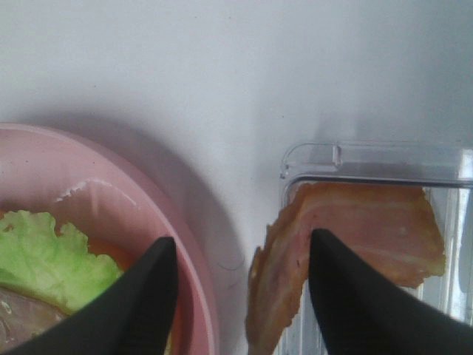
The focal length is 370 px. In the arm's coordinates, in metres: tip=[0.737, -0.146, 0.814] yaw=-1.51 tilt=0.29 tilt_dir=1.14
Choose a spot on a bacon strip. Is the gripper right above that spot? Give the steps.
Bacon strip: at (385, 222)
Spot straight below the gripper: (269, 194)
Error right in the image: about 0.055 m
Error up in the image: about -0.004 m
Image right, in the arm's axes = (cos(yaw), sin(yaw)) = (cos(-1.51), sin(-1.51)) = (0.061, -0.998)
Image up, in the arm's axes = (-sin(yaw), cos(yaw)) = (0.998, 0.061)
Move = error right * image right + error up * image up = 0.055 * (0.061, -0.998) + (-0.004) * (0.998, 0.061) = (-0.001, -0.055) m
Target = tip + move = (0.737, -0.146) + (-0.001, -0.055) = (0.736, -0.201) m
Length of the move = sqrt((-0.001)^2 + (-0.055)^2) = 0.055 m
Lined up (within 0.02 m)? 0.055 >= 0.02, so no
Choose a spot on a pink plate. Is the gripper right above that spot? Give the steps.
Pink plate: at (58, 173)
Spot straight below the gripper: (269, 194)
Error right in the image: about -0.117 m
Error up in the image: about 0.005 m
Image right, in the arm's axes = (cos(yaw), sin(yaw)) = (cos(-1.51), sin(-1.51)) = (0.061, -0.998)
Image up, in the arm's axes = (-sin(yaw), cos(yaw)) = (0.998, 0.061)
Move = error right * image right + error up * image up = -0.117 * (0.061, -0.998) + 0.005 * (0.998, 0.061) = (-0.002, 0.117) m
Target = tip + move = (0.737, -0.146) + (-0.002, 0.117) = (0.735, -0.029) m
Length of the move = sqrt((-0.002)^2 + 0.117^2) = 0.117 m
Lined up (within 0.02 m)? 0.117 >= 0.02, so no
